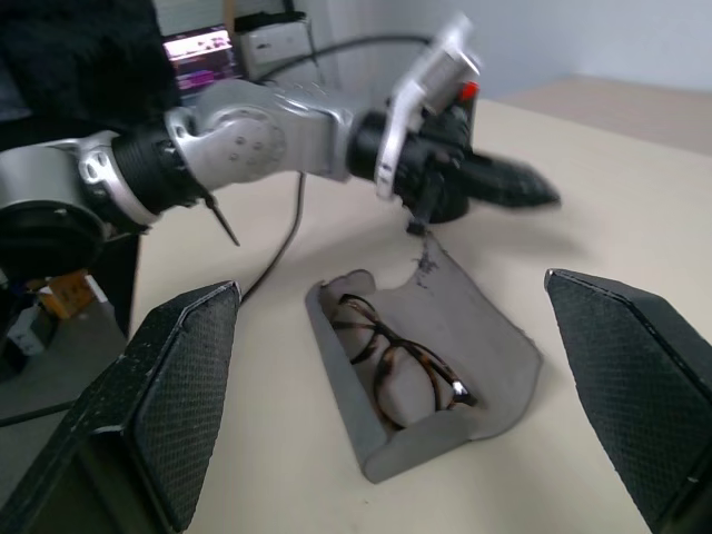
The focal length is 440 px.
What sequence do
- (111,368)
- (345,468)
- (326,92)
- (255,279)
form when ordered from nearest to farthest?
1. (111,368)
2. (345,468)
3. (326,92)
4. (255,279)

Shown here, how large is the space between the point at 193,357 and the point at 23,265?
274 millimetres

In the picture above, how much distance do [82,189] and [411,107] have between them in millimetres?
224

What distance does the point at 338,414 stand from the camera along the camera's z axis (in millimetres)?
267

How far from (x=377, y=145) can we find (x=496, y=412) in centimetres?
18.6

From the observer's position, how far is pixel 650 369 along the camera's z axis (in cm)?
6.7

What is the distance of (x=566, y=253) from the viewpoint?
13.54 inches

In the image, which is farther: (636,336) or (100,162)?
(100,162)

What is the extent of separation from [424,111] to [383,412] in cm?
20.2

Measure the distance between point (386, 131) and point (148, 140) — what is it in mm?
160

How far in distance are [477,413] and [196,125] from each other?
9.84 inches

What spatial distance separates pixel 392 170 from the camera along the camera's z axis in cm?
29.6

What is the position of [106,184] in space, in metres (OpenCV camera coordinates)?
(-0.163, -0.055, 0.285)

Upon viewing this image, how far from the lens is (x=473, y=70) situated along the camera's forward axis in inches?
11.17

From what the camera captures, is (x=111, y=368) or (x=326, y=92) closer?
(x=111, y=368)

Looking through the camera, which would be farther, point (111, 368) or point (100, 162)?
point (100, 162)

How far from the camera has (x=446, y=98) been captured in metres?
0.303

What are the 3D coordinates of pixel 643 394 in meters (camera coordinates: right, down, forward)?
(0.046, 0.020, 0.069)

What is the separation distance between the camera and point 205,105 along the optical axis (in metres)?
0.284

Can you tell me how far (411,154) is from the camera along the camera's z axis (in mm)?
295

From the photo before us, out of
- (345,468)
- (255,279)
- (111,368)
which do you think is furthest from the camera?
(255,279)

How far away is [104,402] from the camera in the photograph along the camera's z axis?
0.059 meters

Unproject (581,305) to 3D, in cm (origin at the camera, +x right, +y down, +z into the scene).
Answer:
(4.6, 0.8, 8.8)
